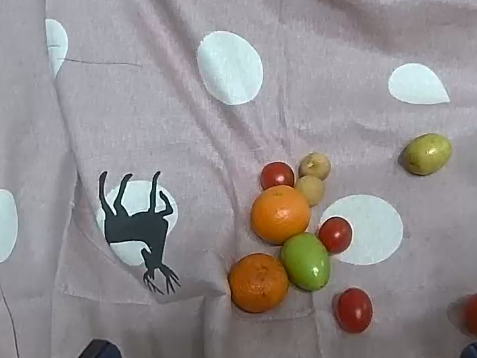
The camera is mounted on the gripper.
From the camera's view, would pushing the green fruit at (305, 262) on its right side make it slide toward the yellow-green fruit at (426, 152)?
no
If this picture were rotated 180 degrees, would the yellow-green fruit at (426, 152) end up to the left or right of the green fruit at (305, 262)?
left
